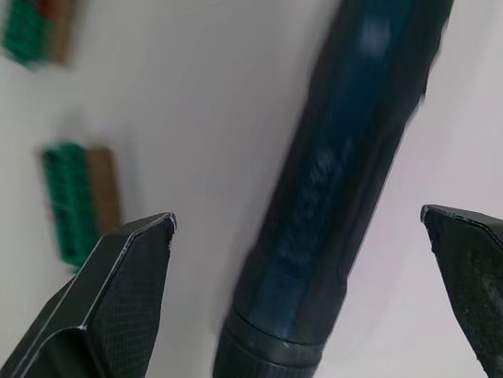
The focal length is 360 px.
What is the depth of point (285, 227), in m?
0.11
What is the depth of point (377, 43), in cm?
10.6
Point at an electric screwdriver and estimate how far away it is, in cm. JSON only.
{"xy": [369, 77], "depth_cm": 10.6}
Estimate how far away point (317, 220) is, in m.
0.11
